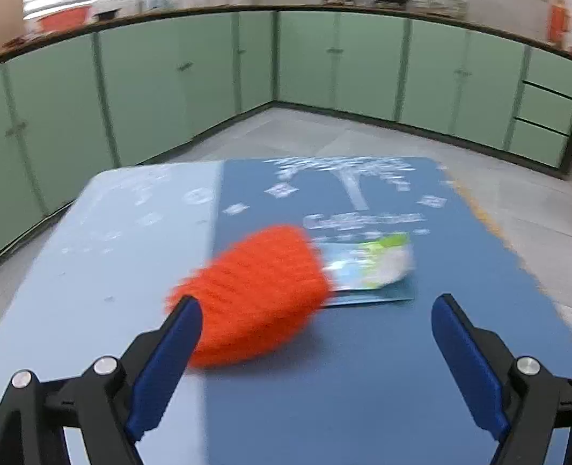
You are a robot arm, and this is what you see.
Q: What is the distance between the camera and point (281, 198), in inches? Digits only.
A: 15.2
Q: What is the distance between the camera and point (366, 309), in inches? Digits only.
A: 10.1
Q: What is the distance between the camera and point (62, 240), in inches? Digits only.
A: 12.9
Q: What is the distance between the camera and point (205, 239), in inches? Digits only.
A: 12.9
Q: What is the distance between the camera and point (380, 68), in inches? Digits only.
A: 71.1
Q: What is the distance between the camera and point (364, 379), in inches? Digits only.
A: 8.1
